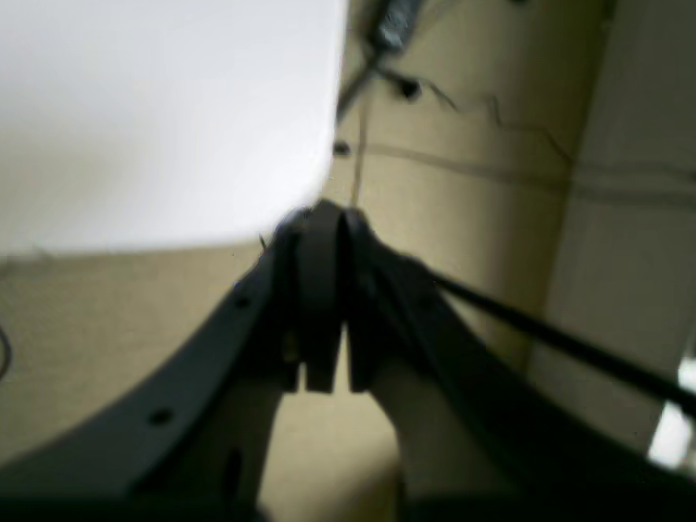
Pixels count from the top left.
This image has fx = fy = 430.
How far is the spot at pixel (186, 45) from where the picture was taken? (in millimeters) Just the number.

169

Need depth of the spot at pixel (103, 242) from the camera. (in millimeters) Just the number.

176

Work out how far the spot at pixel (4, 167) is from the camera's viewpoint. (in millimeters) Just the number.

155

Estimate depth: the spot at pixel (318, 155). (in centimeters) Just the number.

20

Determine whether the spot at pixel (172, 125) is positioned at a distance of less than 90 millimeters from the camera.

Nope.

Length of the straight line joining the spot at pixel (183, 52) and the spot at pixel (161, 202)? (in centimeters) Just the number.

6

